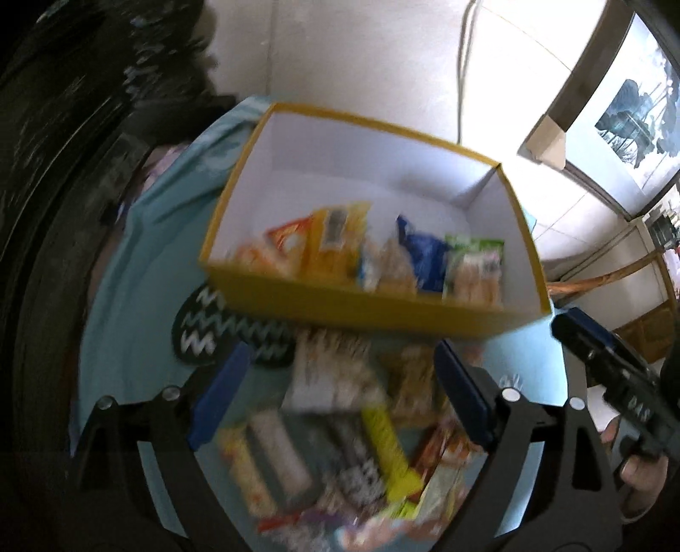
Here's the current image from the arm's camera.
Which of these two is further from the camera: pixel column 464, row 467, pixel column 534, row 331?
pixel column 534, row 331
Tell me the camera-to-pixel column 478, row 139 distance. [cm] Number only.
38.9
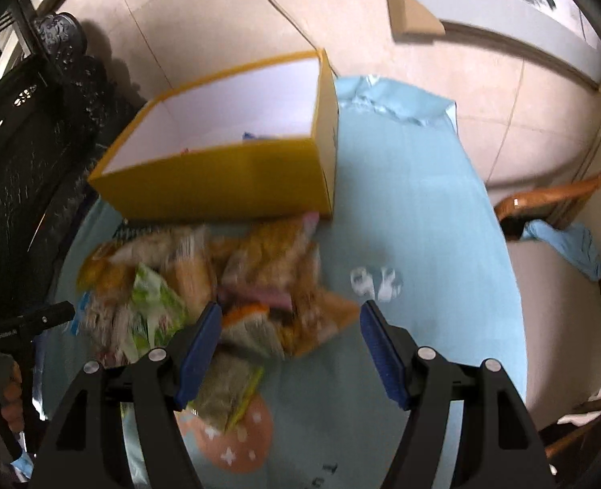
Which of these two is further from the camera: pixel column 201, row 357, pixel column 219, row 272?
pixel column 219, row 272
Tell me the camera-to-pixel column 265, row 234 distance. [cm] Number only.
23.5
